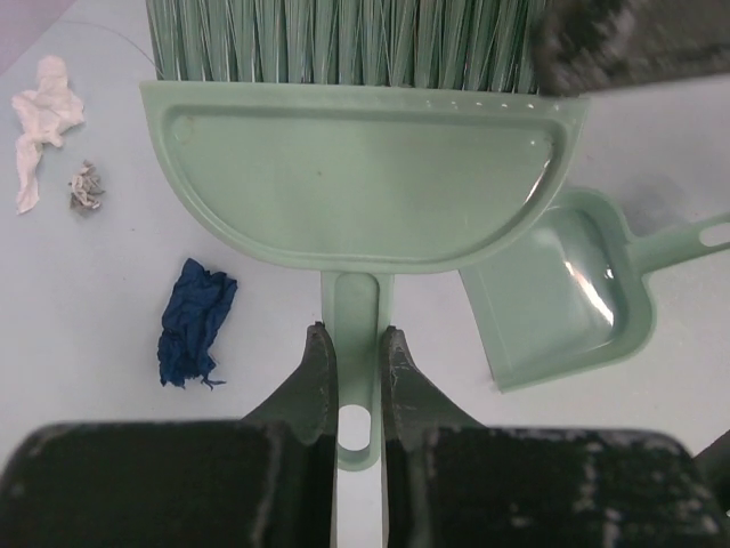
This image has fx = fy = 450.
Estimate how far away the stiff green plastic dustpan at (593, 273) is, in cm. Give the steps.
Real size ≈ 17.6 cm
Endpoints: (475, 311), (700, 240)
Size in pixels = sqrt((700 - 475)^2 + (311 - 240)^2) = 236 px
Depth = focal length * real size / size in pixels = 450 * 17.6 / 236 = 33.6 cm
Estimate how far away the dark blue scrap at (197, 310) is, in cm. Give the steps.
Real size ≈ 9.9 cm
Endpoints: (187, 379), (204, 270)
Size in pixels = sqrt((204 - 187)^2 + (379 - 270)^2) = 110 px
Depth = focal length * real size / size in pixels = 450 * 9.9 / 110 = 40.5 cm
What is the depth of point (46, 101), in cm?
44.7
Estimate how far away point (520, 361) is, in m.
0.363
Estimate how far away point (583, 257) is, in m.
0.361
